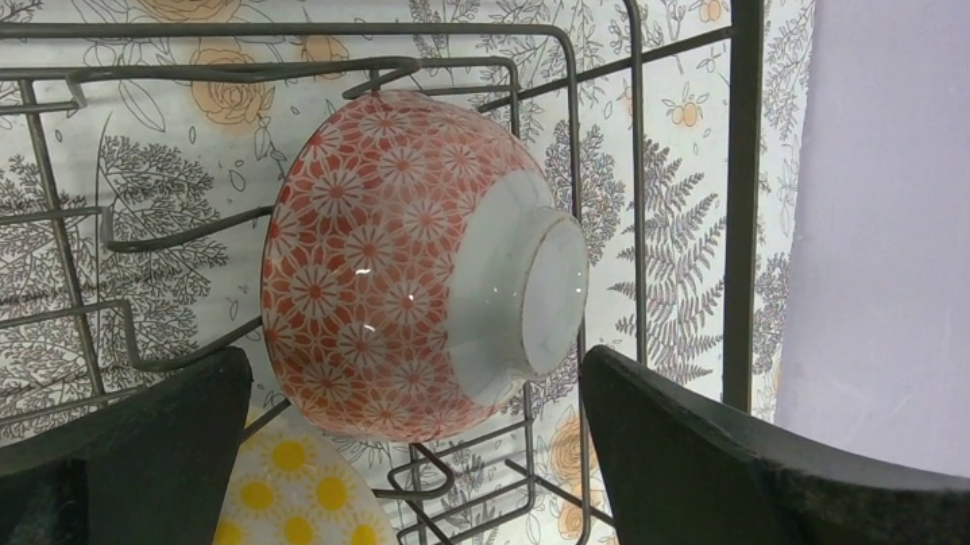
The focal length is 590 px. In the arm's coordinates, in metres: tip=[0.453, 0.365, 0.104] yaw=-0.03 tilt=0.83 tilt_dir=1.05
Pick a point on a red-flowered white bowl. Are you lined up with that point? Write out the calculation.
Red-flowered white bowl: pixel (406, 281)
Where the gripper would land if lowered vertically: (413, 357)
Error right in the image ~ -0.006 m
Error up in the image ~ 0.021 m
Image right, in the arm's axes = (cos(yaw), sin(yaw)) = (cos(-0.03), sin(-0.03)) = (1.000, -0.030)
Image up, in the arm's axes = (-sin(yaw), cos(yaw)) = (0.030, 1.000)
Move = error right * image right + error up * image up = -0.006 * (1.000, -0.030) + 0.021 * (0.030, 1.000) = (-0.005, 0.021) m
Goal = tip + move = (0.453, 0.365) + (-0.005, 0.021) = (0.448, 0.386) m
Distance to move = sqrt((-0.005)**2 + 0.021**2) = 0.022 m
Lined up (within 0.02 m)? 0.022 >= 0.02, so no
